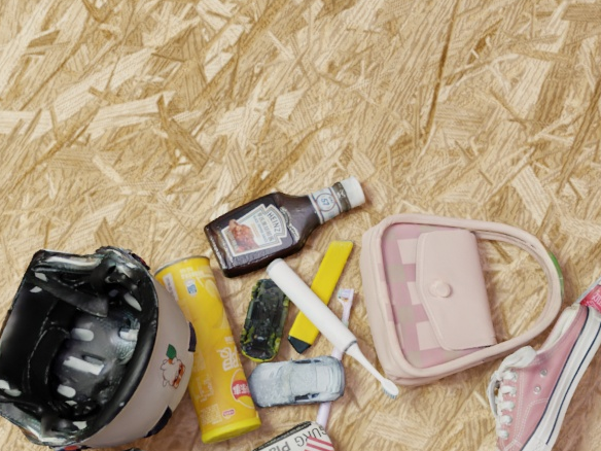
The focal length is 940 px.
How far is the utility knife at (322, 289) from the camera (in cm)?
114.5
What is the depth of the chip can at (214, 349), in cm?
111.1
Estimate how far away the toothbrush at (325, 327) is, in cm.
110.2
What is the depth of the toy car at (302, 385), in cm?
111.2
